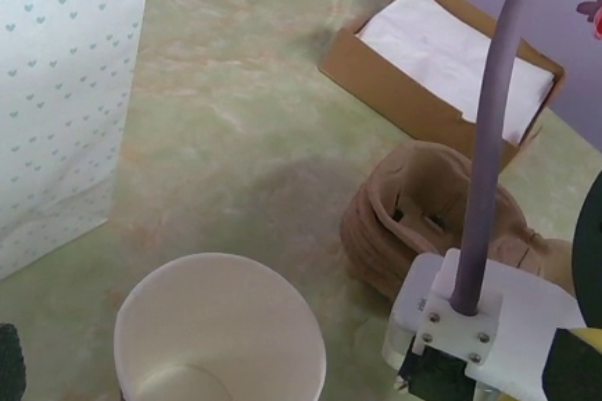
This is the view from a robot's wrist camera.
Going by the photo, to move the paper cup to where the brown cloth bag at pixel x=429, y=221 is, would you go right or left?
right

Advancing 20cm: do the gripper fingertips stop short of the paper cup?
no

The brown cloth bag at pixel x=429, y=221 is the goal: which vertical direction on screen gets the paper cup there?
up

